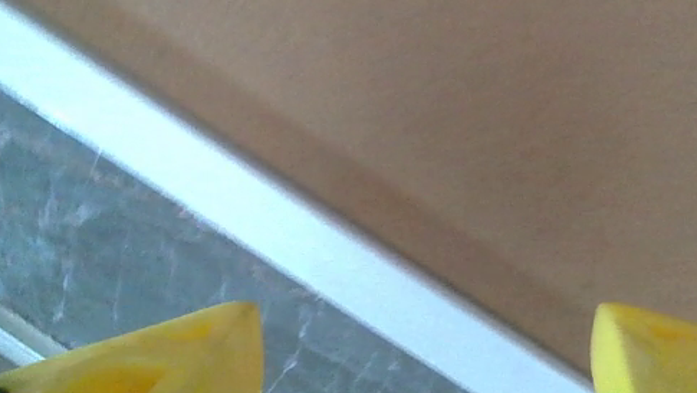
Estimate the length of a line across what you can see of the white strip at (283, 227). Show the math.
Physical size ≈ 1.9 cm
Edges: (264, 258), (302, 198)
Size in the image = √((302 − 264)² + (258 − 198)²) = 71 px
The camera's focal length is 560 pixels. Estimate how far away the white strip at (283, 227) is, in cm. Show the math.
Depth = focal length × physical size / size in the image = 560 × 1.9 / 71 = 15.0 cm
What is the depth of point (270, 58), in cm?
14.2
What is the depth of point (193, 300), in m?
0.170
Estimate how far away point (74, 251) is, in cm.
17.1
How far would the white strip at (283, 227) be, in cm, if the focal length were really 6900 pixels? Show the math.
Depth = focal length × physical size / size in the image = 6900 × 1.9 / 71 = 184.6 cm
